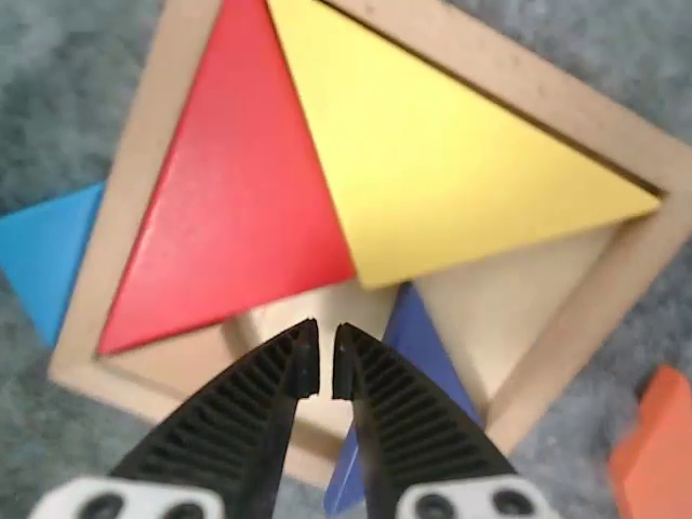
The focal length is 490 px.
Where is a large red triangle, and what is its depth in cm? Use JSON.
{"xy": [241, 233], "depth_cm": 11.6}
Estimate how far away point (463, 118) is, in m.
0.10
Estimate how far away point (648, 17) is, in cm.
10.5
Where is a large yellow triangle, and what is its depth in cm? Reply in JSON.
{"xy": [443, 178], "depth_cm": 10.9}
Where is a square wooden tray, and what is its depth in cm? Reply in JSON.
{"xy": [522, 316], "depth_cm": 12.9}
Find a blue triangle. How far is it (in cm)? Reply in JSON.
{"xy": [44, 237], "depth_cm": 12.0}
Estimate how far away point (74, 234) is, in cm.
11.9
